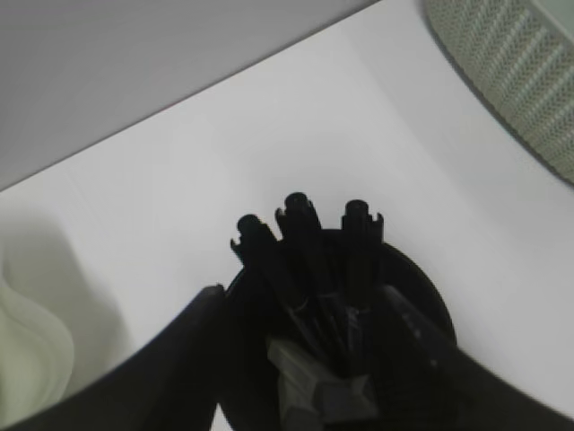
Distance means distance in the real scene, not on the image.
the point at (378, 180) → the point at (487, 80) length = 85 mm
greater camera distance (the point at (152, 141), the point at (562, 57)) = The point at (152, 141)
Euclidean the point at (562, 57)–the point at (16, 391) = 323 mm
the point at (16, 391) depth (from camera) = 243 mm
the point at (487, 80) distance to camera = 258 mm
